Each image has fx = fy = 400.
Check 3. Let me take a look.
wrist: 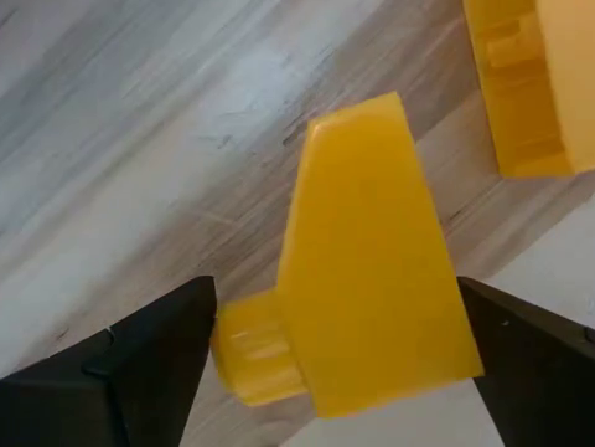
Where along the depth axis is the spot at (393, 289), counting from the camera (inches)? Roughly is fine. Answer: Depth: 3 inches.
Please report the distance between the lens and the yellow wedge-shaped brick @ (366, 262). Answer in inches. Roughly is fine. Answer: About 3 inches.
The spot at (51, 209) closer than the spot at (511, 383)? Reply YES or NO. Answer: NO
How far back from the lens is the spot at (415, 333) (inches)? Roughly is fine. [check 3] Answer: The depth is 3 inches.
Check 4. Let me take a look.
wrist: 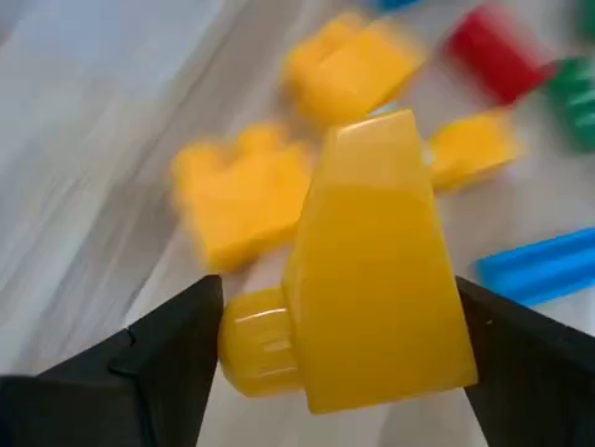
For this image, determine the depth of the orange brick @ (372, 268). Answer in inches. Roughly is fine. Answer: Roughly 3 inches from the viewpoint.
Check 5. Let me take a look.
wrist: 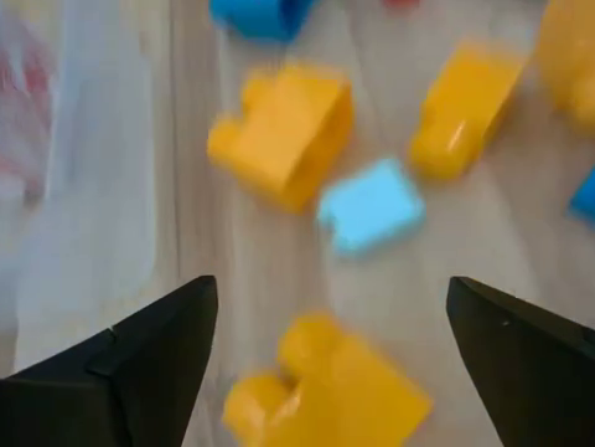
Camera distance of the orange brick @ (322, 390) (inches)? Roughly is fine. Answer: About 6 inches.
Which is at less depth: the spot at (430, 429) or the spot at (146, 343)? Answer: The spot at (146, 343) is nearer the lens.
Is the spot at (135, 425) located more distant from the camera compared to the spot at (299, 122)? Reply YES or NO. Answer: NO
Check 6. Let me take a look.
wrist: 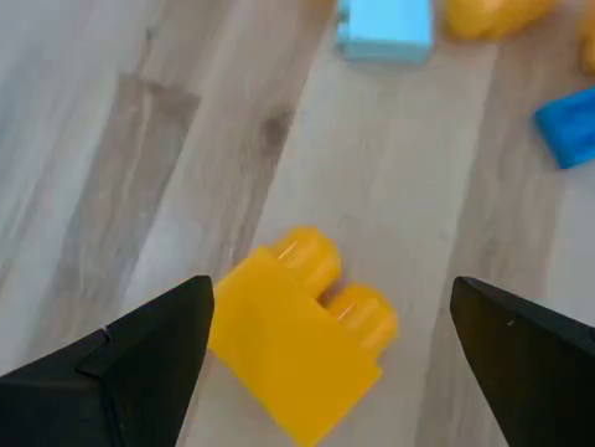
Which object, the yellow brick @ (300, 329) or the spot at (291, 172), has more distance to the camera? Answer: The spot at (291, 172).
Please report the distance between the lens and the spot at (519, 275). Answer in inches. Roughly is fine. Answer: I'd say 7 inches.
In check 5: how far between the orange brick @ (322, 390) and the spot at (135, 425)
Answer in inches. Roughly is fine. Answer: approx 4 inches
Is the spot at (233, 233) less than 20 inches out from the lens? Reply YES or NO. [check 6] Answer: YES
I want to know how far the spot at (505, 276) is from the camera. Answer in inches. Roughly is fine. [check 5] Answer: It's about 7 inches away.
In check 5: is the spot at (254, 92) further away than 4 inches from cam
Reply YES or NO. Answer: YES
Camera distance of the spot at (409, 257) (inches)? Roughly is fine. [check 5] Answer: Looks like 7 inches.
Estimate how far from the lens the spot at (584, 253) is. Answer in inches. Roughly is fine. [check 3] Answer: That's 5 inches.
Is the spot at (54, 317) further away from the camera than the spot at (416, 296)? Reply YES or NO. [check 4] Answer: YES
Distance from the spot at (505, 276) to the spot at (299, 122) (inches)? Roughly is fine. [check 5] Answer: Close to 5 inches.
